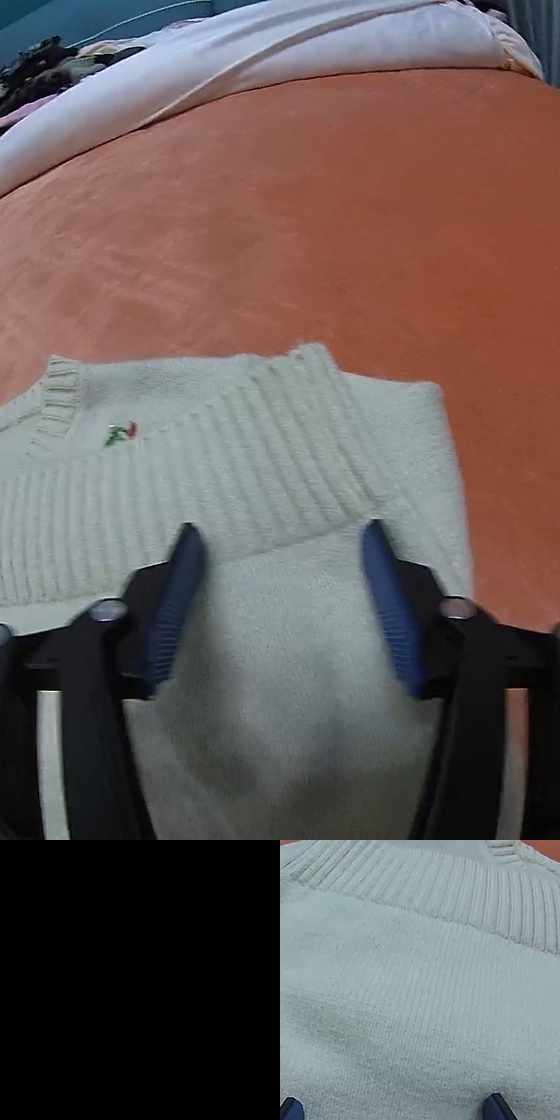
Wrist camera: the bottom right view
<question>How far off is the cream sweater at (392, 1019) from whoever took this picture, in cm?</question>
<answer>13.0 cm</answer>
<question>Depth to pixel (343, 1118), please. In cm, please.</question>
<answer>11.0 cm</answer>
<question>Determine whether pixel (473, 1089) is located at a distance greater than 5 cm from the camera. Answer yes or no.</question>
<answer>yes</answer>
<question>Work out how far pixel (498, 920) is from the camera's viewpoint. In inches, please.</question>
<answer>7.0 in</answer>
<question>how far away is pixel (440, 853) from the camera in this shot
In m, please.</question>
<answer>0.208 m</answer>
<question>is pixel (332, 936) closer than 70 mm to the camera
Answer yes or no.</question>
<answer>no</answer>
